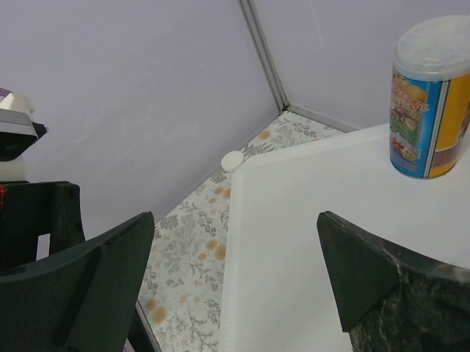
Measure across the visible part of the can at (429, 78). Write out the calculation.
Actual span ≈ 15.0 cm
Opposite edges: (429, 20), (429, 177)
Span in the image = 177 - 20 = 157 px
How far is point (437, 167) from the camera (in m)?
0.287
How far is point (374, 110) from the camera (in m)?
0.703
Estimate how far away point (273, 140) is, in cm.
89.6
